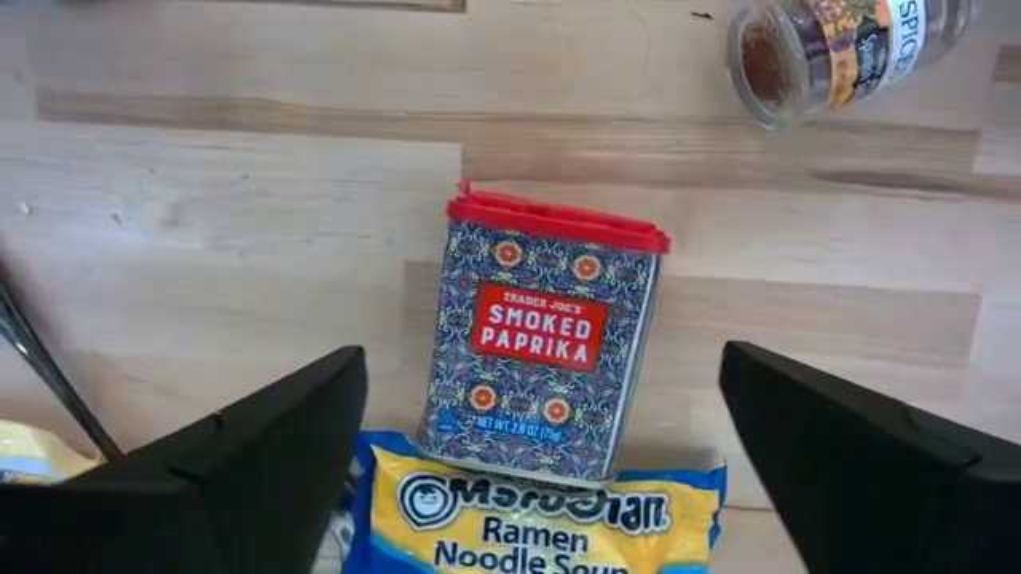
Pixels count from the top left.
Carrying the small jar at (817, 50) to the red lid means a horizontal move to the left in the frame.
Carrying the small jar to the smoked paprika tin at (551, 268) means a horizontal move to the left in the frame.
In this shot, the vertical image direction of the smoked paprika tin at (551, 268) with respect to the small jar is down.
Vertical direction of the small jar from the red lid in the frame: up
